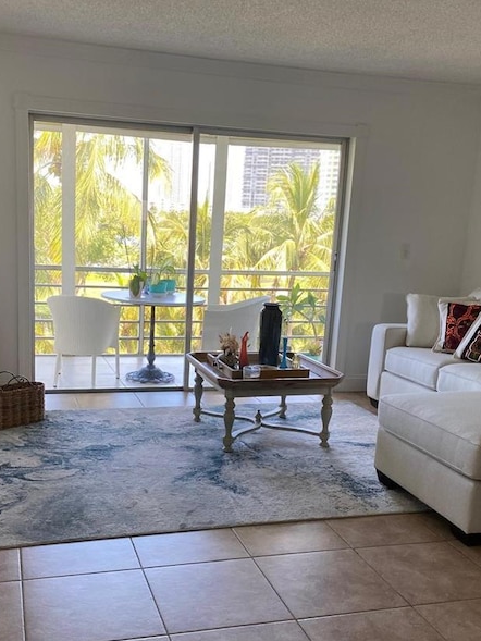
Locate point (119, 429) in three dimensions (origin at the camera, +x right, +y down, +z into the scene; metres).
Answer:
(-0.76, 0.68, 4.32)

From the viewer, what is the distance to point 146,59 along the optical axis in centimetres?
496

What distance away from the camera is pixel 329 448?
13.6 ft

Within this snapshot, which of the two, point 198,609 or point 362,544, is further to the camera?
point 362,544

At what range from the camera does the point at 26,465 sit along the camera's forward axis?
358cm

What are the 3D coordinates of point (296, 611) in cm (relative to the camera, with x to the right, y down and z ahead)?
(20, 101, 238)

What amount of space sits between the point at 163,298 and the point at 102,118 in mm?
1419

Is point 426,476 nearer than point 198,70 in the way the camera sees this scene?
Yes

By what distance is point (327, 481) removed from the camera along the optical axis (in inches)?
142

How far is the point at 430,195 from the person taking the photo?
5.79 meters

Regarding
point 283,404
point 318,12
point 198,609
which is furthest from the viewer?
point 283,404

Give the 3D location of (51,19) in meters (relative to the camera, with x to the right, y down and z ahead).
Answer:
(-1.11, -1.77, 4.23)

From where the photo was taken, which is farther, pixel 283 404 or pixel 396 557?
pixel 283 404

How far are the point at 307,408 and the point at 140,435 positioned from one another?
1.36 metres

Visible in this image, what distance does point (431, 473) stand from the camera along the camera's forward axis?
3139 millimetres

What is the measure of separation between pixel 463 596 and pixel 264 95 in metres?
3.85

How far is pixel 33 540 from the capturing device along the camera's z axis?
2.75m

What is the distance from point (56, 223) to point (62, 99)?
45.7 inches

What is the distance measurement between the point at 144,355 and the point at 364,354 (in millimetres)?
1853

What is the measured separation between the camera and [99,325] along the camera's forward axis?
5.23 metres

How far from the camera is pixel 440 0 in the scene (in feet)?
11.8

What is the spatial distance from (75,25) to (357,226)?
2.52m

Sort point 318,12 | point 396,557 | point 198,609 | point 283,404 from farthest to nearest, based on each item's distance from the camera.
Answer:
1. point 283,404
2. point 318,12
3. point 396,557
4. point 198,609
